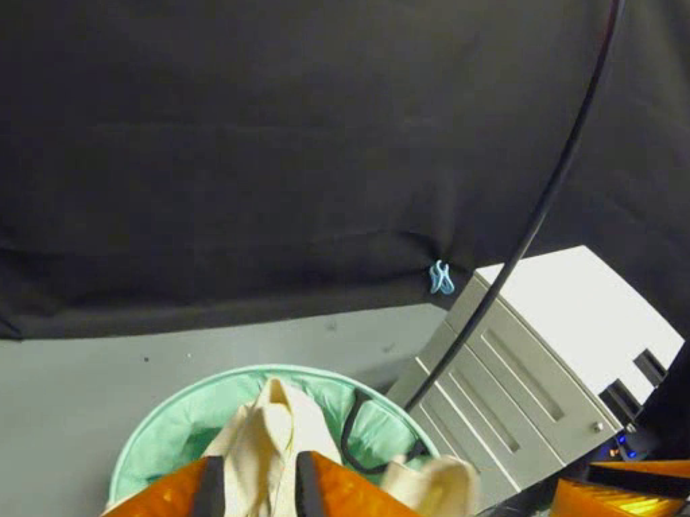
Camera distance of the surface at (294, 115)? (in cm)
77.0 cm
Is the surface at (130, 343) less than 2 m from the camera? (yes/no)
yes
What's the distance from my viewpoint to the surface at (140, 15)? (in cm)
51.5 cm
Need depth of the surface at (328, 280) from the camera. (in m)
1.148 m
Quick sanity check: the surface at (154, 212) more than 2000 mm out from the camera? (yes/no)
no
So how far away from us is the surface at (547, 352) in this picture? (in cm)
61.3 cm
